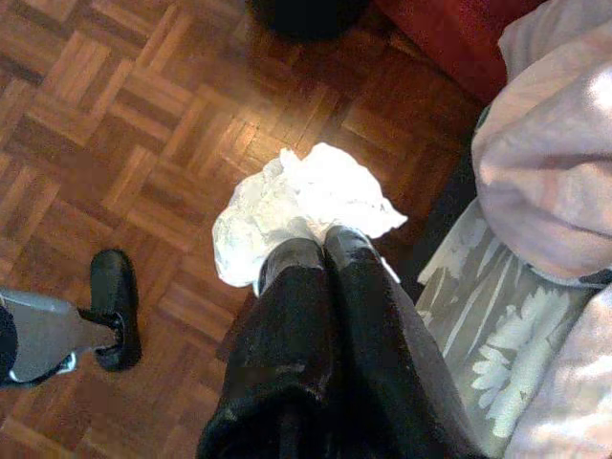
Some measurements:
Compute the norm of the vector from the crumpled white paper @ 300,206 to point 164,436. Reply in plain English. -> I'd say 71.0 centimetres.
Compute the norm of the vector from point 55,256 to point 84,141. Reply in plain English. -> I'd say 20.9 centimetres.
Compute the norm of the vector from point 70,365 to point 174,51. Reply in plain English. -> I'd say 52.7 centimetres.
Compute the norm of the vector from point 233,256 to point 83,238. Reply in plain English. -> I'd say 66.5 centimetres.
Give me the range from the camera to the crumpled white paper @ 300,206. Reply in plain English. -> I'd say 10.5 centimetres.
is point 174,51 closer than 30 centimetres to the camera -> no
